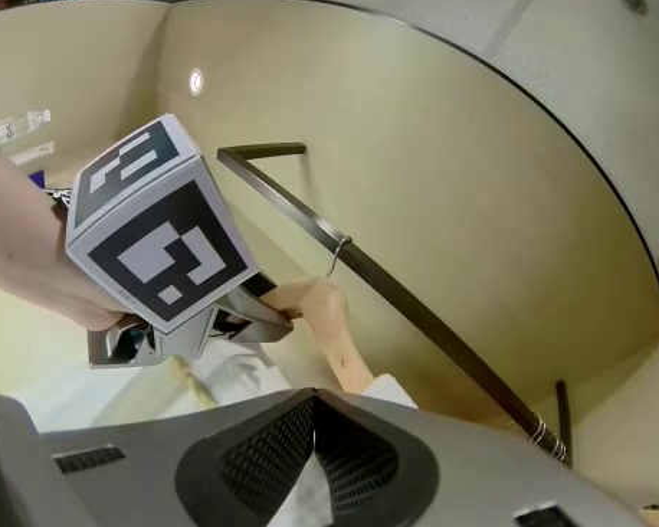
estimated 3D distance, the point at (366,98) to the point at (489,303) - 439 mm
more distant of the point at (366,98) / the point at (497,362) - the point at (497,362)
the point at (164,284) camera distance - 83 mm
the point at (458,308) observed depth - 408 mm
the point at (358,232) range from camera - 465 mm
Distance (the point at (458,308), the point at (207,271)) - 458 mm
the point at (207,271)-the point at (489,303) closer to camera - the point at (207,271)
Euclidean the point at (497,362)–the point at (164,284) - 587 mm
